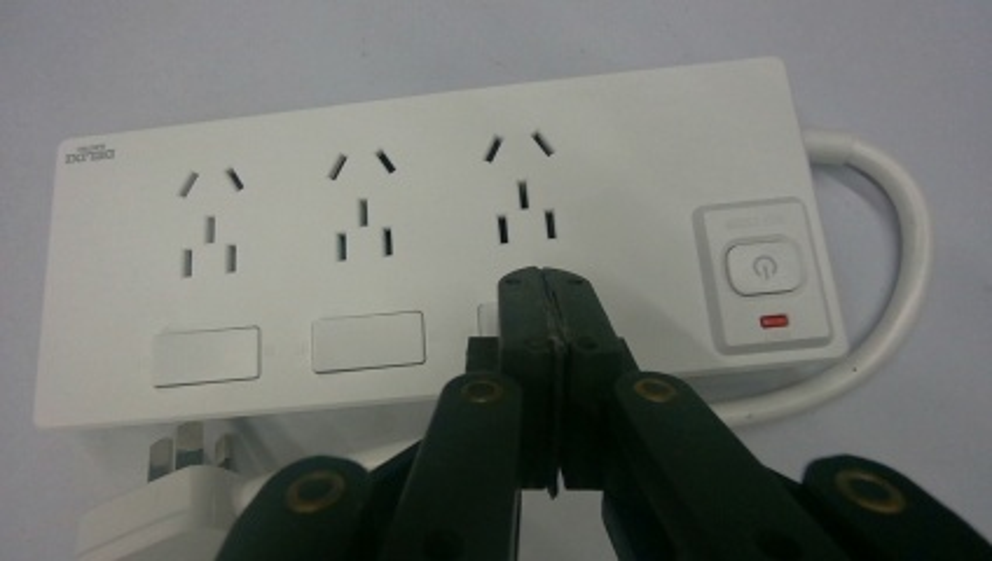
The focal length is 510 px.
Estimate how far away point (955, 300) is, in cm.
14.7
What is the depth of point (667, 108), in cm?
13.8
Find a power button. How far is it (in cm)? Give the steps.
Position in the image: (763, 262)
Endpoints: (729, 271), (801, 264)
Size in the image = sqrt((801 - 729)**2 + (271 - 264)**2) = 72 px
Physical size ~ 1.8 cm
Distance = focal length * physical size / size in the image = 510 * 1.8 / 72 = 12.8 cm
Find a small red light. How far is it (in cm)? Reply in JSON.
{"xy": [773, 321], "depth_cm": 12.5}
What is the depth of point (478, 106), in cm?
14.3
